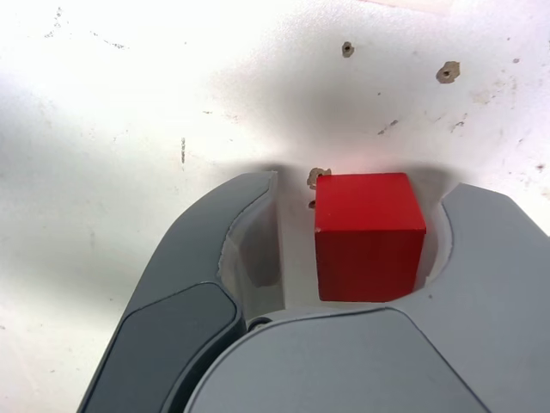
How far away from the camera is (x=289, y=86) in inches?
5.21

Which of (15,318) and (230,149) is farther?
(15,318)

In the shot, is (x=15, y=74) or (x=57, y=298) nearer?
(x=15, y=74)

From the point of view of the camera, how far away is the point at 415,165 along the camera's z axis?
0.478 ft

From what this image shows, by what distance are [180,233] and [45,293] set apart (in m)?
0.199

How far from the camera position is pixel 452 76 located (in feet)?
0.406

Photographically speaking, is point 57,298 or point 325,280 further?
point 57,298

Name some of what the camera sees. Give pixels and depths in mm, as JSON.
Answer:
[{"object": "solid red cube", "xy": [370, 237], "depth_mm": 118}, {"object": "white tabletop", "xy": [103, 216], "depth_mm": 183}]

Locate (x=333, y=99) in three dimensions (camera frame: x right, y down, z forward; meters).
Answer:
(0.024, -0.043, 0.133)

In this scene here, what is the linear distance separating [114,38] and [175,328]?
11.7 centimetres

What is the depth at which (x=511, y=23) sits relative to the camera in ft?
0.370

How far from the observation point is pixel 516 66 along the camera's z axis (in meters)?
0.120

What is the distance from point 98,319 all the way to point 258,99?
0.203m

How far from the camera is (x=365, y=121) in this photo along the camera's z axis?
0.450ft

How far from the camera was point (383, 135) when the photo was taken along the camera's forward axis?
0.458 feet

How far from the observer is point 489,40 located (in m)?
0.116

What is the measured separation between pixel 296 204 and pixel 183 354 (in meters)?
0.109

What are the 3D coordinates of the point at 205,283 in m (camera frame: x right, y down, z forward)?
(-0.015, 0.017, 0.076)
